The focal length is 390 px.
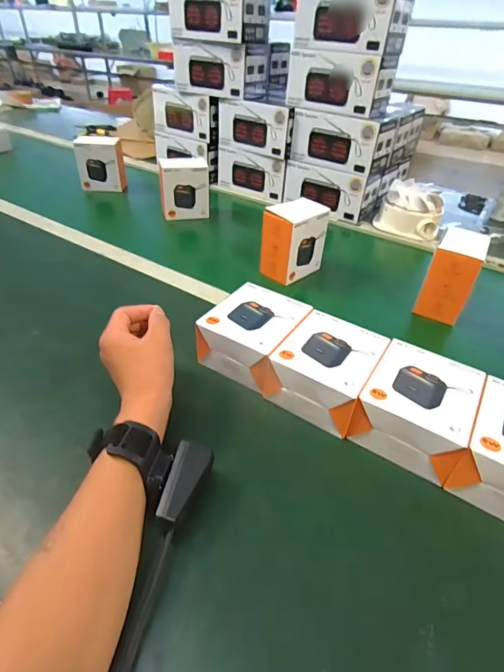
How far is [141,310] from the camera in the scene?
0.42 meters

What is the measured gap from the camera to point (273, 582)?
0.955 feet

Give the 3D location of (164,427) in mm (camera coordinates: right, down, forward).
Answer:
(-81, 84, 355)

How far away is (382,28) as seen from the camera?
67.5 cm

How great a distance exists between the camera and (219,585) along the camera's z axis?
290 mm

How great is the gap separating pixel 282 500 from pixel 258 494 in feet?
0.07

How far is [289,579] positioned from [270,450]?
0.388 ft

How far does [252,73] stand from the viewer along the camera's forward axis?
832 millimetres

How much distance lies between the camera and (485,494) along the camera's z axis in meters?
0.34

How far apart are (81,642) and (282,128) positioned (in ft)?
2.90

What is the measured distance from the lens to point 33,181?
1214 millimetres

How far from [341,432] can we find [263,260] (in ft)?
1.20

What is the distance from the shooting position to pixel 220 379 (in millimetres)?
453

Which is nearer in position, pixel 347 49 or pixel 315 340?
pixel 315 340

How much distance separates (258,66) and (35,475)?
0.89 meters

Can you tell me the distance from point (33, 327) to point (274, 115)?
651 mm

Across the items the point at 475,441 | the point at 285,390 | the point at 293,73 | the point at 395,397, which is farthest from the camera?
the point at 293,73

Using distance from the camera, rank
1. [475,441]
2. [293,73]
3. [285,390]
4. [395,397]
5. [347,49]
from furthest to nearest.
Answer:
1. [293,73]
2. [347,49]
3. [285,390]
4. [395,397]
5. [475,441]

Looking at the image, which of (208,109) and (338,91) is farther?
(208,109)

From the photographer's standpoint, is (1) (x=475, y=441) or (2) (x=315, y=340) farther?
(2) (x=315, y=340)

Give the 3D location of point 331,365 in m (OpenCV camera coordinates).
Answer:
(0.082, 0.031, 0.396)

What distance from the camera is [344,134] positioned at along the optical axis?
2.561 feet

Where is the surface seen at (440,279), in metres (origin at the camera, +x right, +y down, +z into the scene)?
(0.274, -0.081, 0.559)
